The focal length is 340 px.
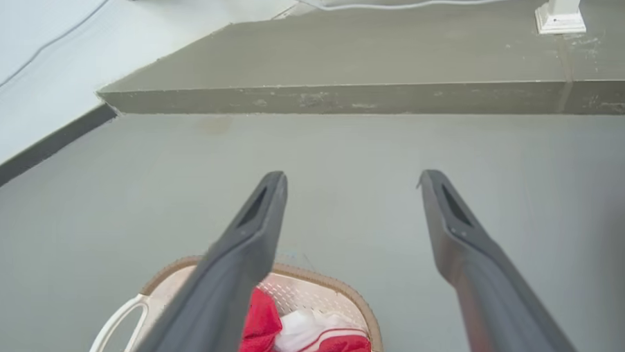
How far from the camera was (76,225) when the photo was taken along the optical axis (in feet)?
2.30

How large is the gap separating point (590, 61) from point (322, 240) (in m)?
0.48

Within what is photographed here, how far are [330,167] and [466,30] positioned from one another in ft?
1.16

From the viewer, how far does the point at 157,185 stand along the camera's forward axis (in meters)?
0.70

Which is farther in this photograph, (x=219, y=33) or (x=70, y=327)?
(x=219, y=33)

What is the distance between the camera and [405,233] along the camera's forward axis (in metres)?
0.48

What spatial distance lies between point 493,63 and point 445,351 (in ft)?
1.40

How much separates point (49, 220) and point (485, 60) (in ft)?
2.94

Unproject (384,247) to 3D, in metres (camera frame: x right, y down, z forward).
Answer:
(0.102, 0.099, 0.476)

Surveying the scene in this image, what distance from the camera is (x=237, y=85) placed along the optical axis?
690mm

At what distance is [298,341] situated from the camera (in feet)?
1.38

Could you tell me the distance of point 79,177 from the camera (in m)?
0.79

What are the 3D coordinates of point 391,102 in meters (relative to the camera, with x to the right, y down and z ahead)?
(0.142, -0.130, 0.592)

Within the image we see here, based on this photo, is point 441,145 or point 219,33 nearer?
point 441,145

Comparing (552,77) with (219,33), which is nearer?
(552,77)

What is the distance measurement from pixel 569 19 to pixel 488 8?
0.490ft

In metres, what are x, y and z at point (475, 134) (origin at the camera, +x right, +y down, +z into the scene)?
(0.266, -0.067, 0.532)

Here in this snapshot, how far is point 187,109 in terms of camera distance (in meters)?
0.80

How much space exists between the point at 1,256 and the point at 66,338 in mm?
305

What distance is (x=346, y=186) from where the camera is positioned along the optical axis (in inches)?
21.86

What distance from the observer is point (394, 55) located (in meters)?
0.60
